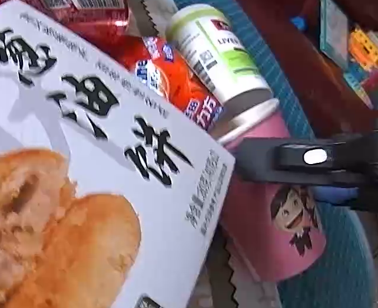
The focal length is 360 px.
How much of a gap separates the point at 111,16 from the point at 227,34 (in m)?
0.116

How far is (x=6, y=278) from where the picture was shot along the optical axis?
2.54 inches

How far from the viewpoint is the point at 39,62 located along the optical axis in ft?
0.336

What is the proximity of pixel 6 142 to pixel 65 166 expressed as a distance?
0.016 m

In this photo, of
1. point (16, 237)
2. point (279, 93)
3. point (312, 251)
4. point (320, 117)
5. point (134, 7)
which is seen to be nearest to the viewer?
point (16, 237)

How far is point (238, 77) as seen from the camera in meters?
0.252

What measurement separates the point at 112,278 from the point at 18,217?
2.6cm

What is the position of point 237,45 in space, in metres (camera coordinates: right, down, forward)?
(0.040, -0.083, 0.271)

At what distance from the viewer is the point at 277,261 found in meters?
0.192

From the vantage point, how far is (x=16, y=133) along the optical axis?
0.276 ft

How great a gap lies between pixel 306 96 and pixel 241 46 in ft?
2.321

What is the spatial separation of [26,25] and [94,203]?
0.067 meters

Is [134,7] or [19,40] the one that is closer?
[19,40]

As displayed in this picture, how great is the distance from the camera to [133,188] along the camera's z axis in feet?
0.325

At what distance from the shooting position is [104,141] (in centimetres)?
10.1

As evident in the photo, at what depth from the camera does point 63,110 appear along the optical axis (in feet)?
0.320

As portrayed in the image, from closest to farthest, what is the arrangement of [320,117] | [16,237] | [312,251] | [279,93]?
1. [16,237]
2. [312,251]
3. [279,93]
4. [320,117]

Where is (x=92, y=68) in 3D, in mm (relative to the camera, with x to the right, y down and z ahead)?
(-30, -29, 115)

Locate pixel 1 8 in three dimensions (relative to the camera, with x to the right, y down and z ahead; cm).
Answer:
(-6.0, -5.4, 10.8)

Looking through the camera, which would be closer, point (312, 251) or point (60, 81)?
point (60, 81)

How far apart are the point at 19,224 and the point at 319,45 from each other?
60.03 inches

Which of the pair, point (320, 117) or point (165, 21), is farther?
point (320, 117)

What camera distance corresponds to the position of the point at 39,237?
0.243ft
